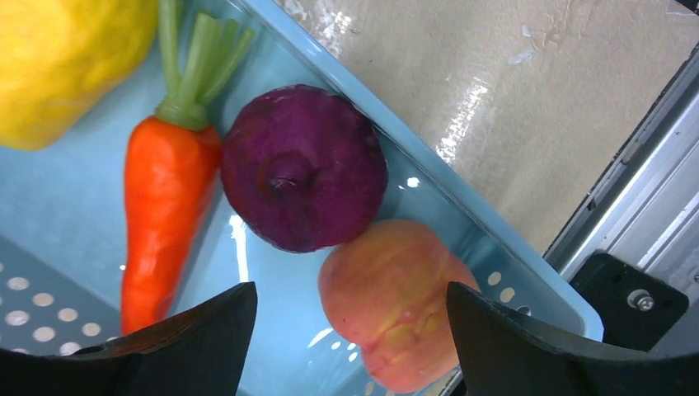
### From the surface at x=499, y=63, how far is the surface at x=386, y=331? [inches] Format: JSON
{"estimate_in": 5.7}

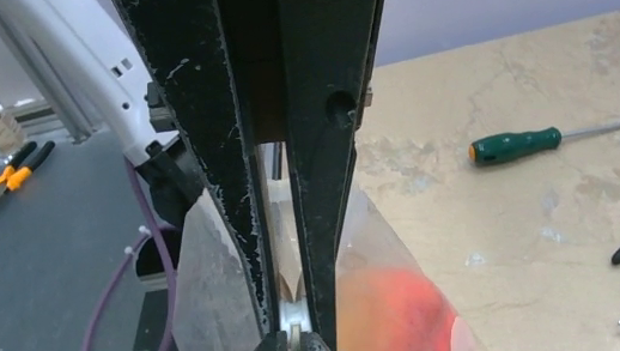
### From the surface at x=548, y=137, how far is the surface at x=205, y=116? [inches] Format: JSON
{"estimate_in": 18.4}

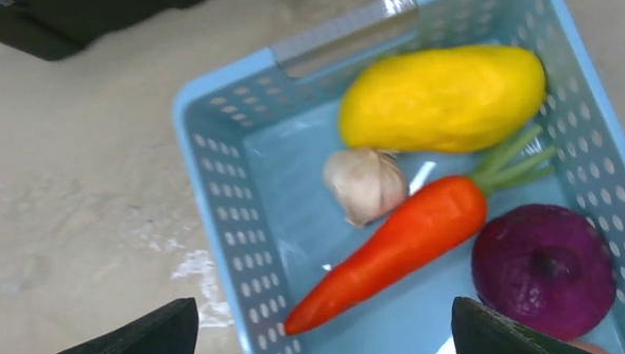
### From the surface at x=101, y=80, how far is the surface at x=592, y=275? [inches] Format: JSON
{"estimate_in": 14.2}

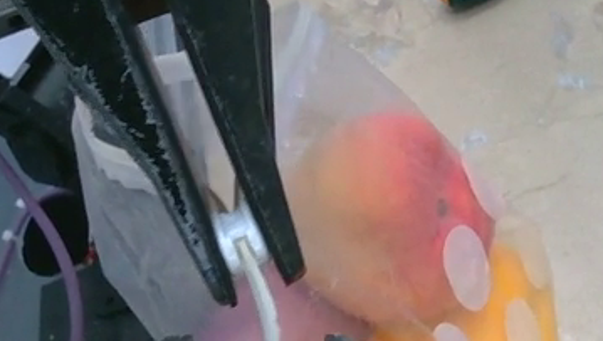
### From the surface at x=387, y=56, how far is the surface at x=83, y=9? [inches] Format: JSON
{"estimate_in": 16.5}

